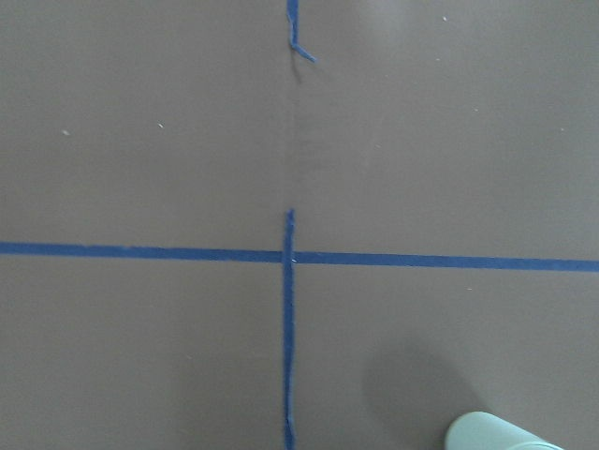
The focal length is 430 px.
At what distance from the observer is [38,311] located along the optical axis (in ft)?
1.159

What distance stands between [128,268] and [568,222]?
37.5 centimetres

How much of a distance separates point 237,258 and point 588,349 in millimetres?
309

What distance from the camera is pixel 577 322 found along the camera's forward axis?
1.218ft

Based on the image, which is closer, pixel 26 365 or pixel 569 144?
pixel 26 365

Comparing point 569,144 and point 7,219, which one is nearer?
point 7,219

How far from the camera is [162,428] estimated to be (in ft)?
1.159

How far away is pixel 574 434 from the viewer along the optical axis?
366 millimetres

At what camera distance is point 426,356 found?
1.194 feet

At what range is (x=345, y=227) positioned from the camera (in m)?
0.366

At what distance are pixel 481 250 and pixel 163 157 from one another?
0.917ft

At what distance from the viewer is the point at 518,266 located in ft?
1.217

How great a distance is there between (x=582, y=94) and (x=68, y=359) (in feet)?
1.613

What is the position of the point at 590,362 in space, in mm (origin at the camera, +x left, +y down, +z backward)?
(-249, 116, -370)

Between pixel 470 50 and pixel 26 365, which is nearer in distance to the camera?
pixel 26 365

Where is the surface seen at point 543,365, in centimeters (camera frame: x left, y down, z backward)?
(-20.7, 11.7, -36.8)

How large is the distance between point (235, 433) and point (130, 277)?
0.504 feet

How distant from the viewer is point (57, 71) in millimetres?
359

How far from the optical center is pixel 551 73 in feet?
1.243

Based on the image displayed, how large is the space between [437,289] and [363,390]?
10.5 centimetres

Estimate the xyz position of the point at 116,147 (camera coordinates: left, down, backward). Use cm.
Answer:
(15.1, -6.6, -35.9)
